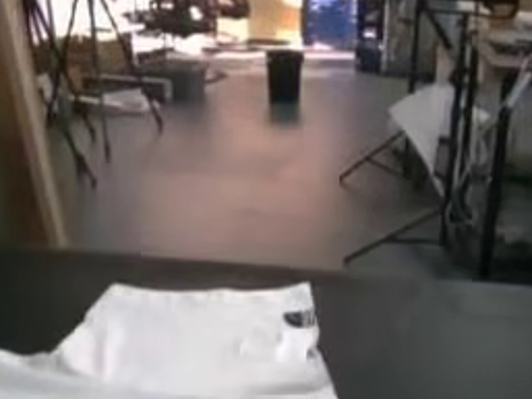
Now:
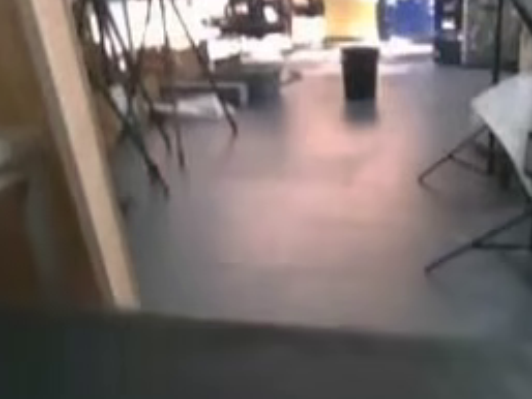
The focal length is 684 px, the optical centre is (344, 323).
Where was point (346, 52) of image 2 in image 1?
[271, 55]
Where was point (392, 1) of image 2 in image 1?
[316, 7]
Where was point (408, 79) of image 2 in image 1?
[330, 84]
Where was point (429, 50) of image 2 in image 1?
[350, 57]
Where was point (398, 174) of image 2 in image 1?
[320, 173]
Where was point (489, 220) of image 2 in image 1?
[403, 217]
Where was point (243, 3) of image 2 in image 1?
[168, 0]
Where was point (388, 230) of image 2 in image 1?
[309, 225]
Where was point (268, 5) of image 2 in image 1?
[193, 4]
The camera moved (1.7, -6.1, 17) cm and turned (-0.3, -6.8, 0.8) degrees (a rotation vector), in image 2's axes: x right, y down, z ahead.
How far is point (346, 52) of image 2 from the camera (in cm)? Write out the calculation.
Same point in image 1: (271, 55)
Lens distortion: small
Corrected for the turn = (271, 55) rotated by (0.3, 6.8, -0.8) degrees = (349, 53)
Disparity in x = 349 − 346 = 3 px, too small to triangulate
Depth ≈ 478.1 cm
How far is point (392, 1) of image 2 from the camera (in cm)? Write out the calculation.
Same point in image 1: (316, 7)
Lens distortion: small
Corrected for the turn = (316, 7) rotated by (0.3, 6.8, -0.8) degrees = (393, 2)
Disparity in x = 393 − 392 = 1 px, too small to triangulate
Depth ≈ 584.6 cm
